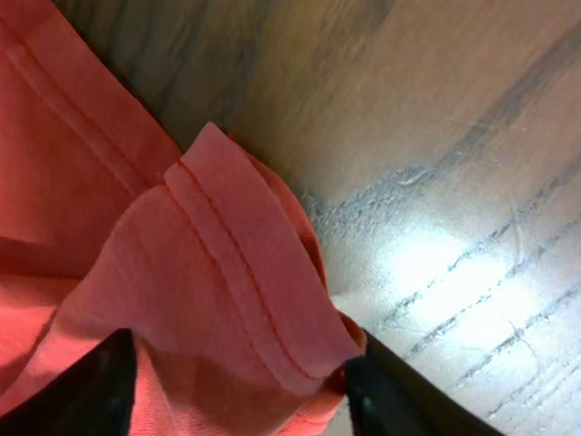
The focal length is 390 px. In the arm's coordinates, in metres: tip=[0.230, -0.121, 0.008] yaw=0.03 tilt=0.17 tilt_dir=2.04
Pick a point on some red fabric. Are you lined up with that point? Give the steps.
Red fabric: at (47, 235)
Where the gripper would land: (238, 360)
Gap right in the image ≈ -0.058 m
Gap up in the image ≈ 0.023 m
Image right, in the arm's axes = (cos(yaw), sin(yaw)) = (cos(0.03), sin(0.03)) = (1.000, 0.030)
Image up, in the arm's axes = (-sin(yaw), cos(yaw)) = (-0.030, 1.000)
Move = gap right × image right + gap up × image up = -0.058 × (1.000, 0.030) + 0.023 × (-0.030, 1.000) = (-0.059, 0.021) m
Target = tip + move = (0.230, -0.121) + (-0.059, 0.021) = (0.171, -0.100) m
Distance to move = √((-0.059)² + 0.021²) = 0.063 m
Lined up (within 0.02 m)? 0.063 ≥ 0.02, so no
